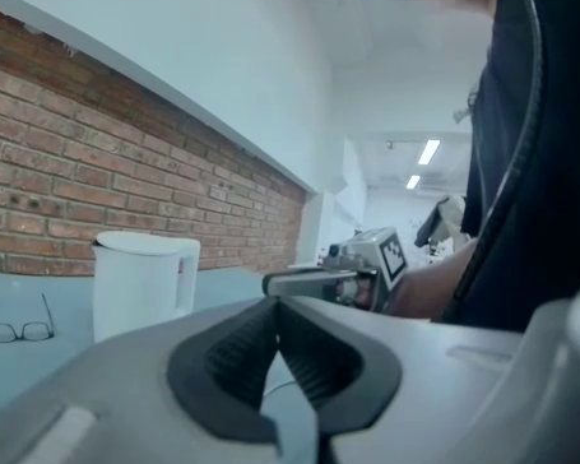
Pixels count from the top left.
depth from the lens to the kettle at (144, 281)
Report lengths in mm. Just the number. 217
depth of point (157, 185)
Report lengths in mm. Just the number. 612
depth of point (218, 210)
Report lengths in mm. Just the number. 934
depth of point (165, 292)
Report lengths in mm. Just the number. 248
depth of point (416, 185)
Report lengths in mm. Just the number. 4833
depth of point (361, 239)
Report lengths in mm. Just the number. 241
